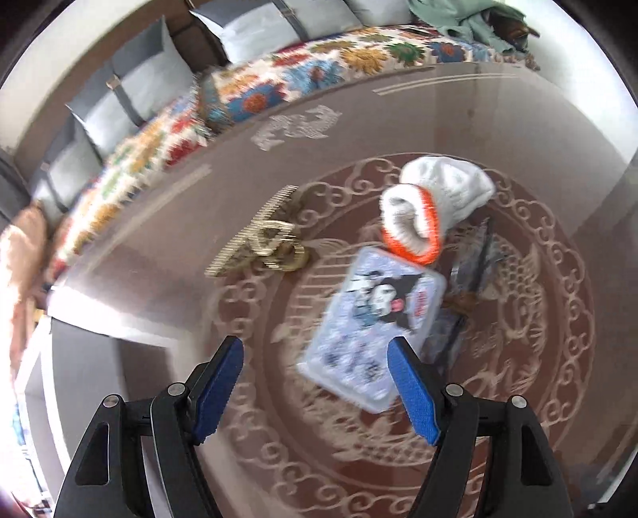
For the log: distance between the flowered cover at pixel <319, 68> and the orange cuff at pixel <432, 231>? No need to be exact.

63 centimetres or so.

Determine the distance from the golden comb at pixel <255, 239> to the spot at pixel <287, 469>. No need to be exact.

18 centimetres

Looking at this photo, is the golden comb at pixel <255, 239> or the flowered cover at pixel <319, 68> farther from where the picture was taken?

The flowered cover, by depth.

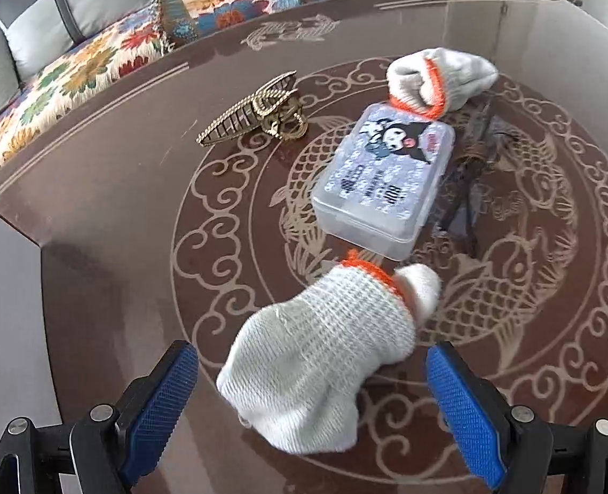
For the log: distance between the spot at pixel <416, 490> and the gold hair clip at pixel <258, 108>? No need to be exact.

26 centimetres or so.

Determine the distance from the spot at pixel <208, 220> to the spot at pixel <78, 147>. No need to be exact.

23 centimetres

Looking at this photo, is the spot at pixel <403, 198> or the gold hair clip at pixel <258, 108> farther from where the picture was taken?

The gold hair clip at pixel <258, 108>, by depth.

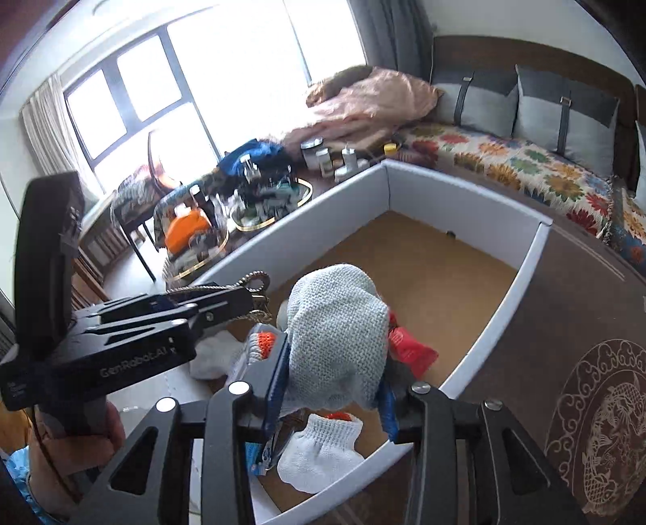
For the log: distance between the red packet at pixel <412, 351> and the grey-white knit glove at pixel <335, 331>? No need to be exact.

17 centimetres or so.

Determine the distance from the spot at pixel <356, 94> to the spot at pixel <376, 245>. No need to be exact.

105 centimetres

Looking at this photo, is the box at pixel <521, 275> or the grey-white knit glove at pixel <335, 331> farther from where the picture was taken?

The box, by depth.

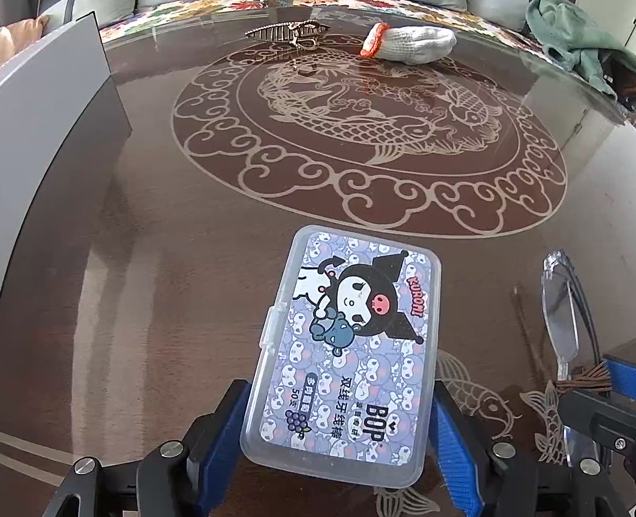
For the log: distance between the dark hair clip at pixel <286, 32> and the white glove at pixel <412, 42>? No need to be exact.

13 centimetres or so.

Determine the distance from the spot at pixel <402, 467> to the spot at pixel <352, 145>. No need to be exact.

19 centimetres

Looking at this photo, is the white glove at pixel <412, 42> or the spot at pixel <352, 145> farther from where the picture was taken?

The white glove at pixel <412, 42>, by depth.

